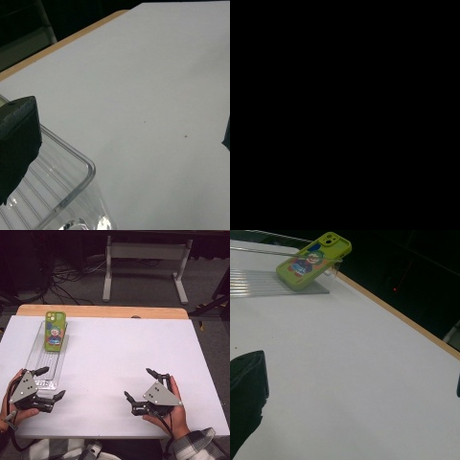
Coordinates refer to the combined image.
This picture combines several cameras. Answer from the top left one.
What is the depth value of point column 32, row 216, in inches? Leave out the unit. 6.8
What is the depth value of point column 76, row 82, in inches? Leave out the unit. 13.2
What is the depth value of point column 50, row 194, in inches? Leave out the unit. 7.3
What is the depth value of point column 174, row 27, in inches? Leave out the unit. 17.3
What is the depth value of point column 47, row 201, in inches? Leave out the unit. 7.1
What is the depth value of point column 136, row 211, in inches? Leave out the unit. 6.3
